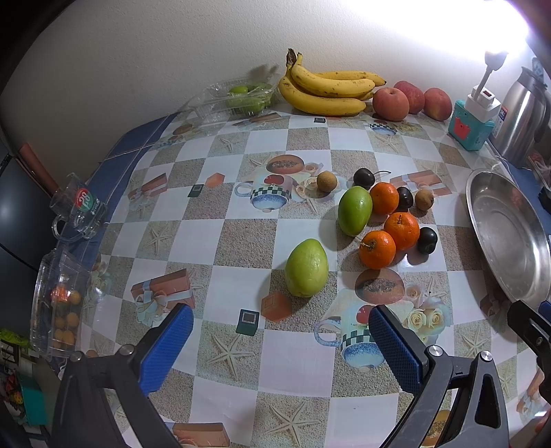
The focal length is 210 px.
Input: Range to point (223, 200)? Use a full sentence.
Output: Along the camera's viewing axis, point (223, 200) is 27 centimeters out.
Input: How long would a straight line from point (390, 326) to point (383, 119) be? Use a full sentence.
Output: Point (383, 119) lies at a distance from point (390, 326) of about 40 centimeters.
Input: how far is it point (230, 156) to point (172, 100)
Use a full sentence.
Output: The direct distance between point (230, 156) and point (172, 100) works out to 37 centimeters.
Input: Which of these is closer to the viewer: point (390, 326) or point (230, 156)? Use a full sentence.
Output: The nearer to the camera, of point (390, 326) and point (230, 156), is point (390, 326).
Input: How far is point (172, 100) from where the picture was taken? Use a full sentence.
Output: The depth of point (172, 100) is 45 centimeters.
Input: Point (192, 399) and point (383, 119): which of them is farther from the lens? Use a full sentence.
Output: Given point (192, 399) and point (383, 119), the farther one from the lens is point (383, 119).
